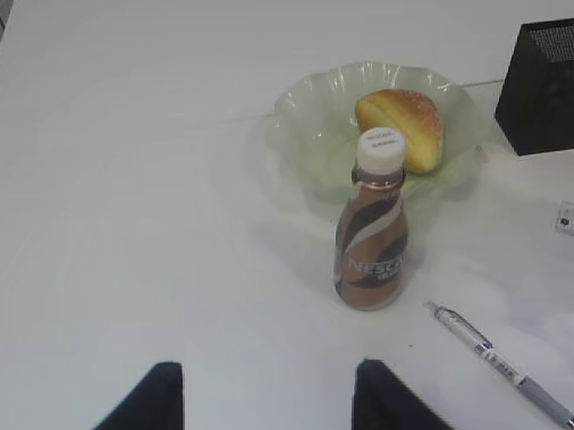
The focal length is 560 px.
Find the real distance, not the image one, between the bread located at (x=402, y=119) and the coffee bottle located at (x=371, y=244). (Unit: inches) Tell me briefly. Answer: Somewhere around 7.6 in.
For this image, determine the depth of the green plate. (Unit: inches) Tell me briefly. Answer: Somewhere near 24.1 in.
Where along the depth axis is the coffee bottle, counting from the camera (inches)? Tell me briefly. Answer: It's roughly 16.3 in from the lens.
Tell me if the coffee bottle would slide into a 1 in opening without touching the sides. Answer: no
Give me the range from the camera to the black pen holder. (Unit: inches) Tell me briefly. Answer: Its depth is about 20.3 in.
